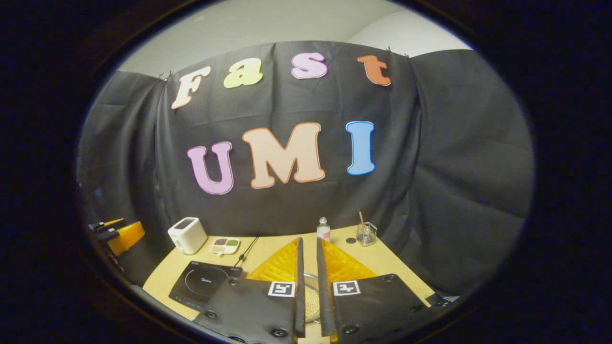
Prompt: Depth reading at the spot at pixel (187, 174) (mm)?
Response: 681 millimetres

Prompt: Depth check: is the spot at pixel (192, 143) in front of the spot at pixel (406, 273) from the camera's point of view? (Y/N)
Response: N

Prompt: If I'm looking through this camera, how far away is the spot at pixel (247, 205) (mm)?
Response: 759 millimetres

